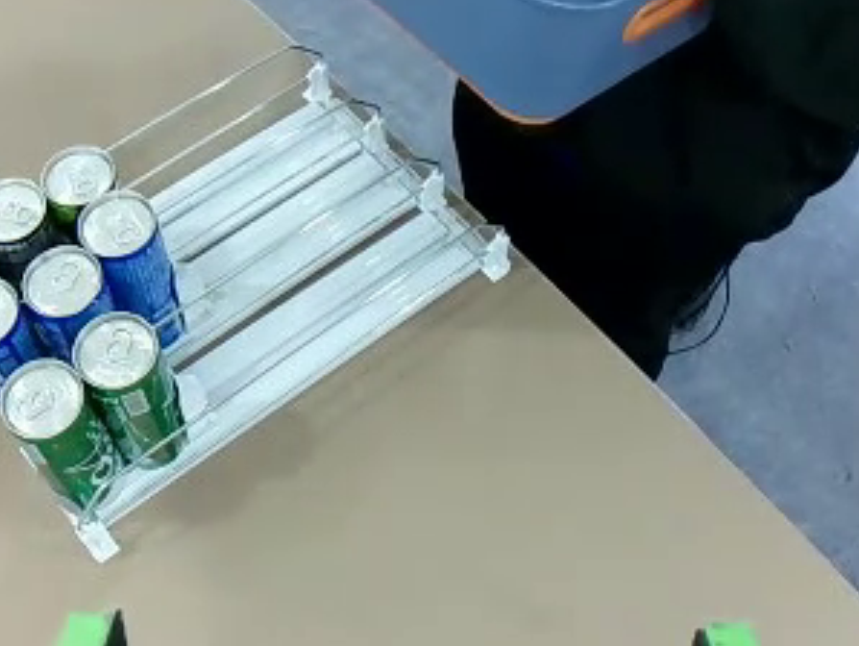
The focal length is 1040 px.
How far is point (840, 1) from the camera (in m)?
0.519
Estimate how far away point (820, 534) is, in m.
1.626
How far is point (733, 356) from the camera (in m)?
1.777
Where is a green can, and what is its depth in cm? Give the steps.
Position in the image: (119, 359)
Endpoints: (95, 408), (171, 374)
Apparent size = sqrt((171 - 95)^2 + (408 - 374)^2) = 83 px
Real size ≈ 5.1 cm
Distance from the camera = focal length * real size / apparent size = 1040 * 5.1 / 83 = 63.9 cm
